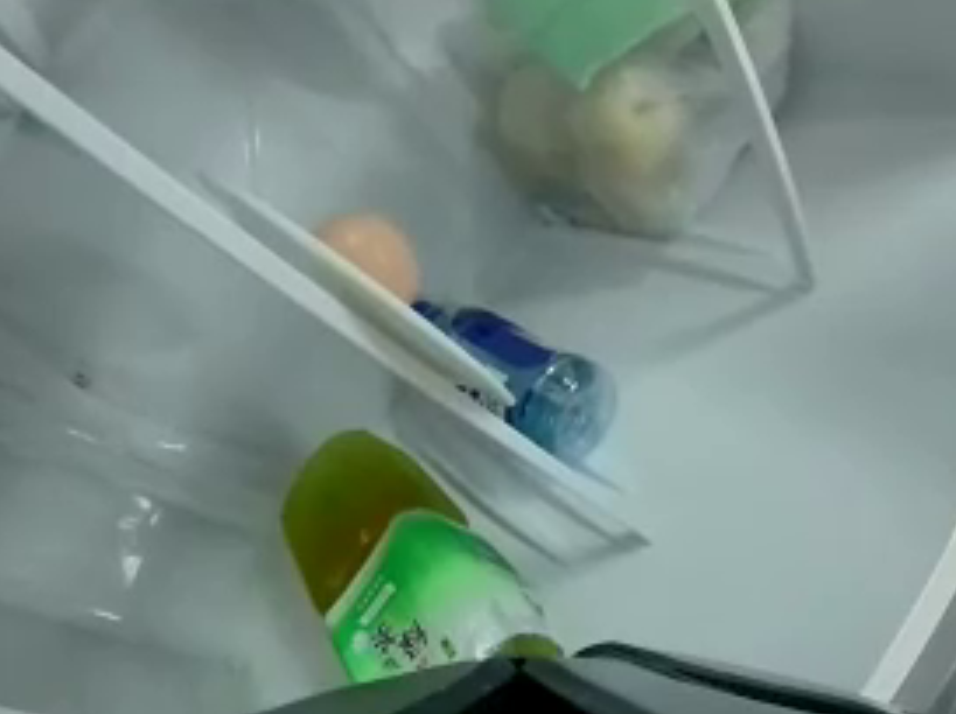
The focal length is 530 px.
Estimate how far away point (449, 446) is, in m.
0.43
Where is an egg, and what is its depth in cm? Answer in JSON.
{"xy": [369, 236], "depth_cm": 18.6}
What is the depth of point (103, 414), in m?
0.33
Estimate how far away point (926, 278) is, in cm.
27.4
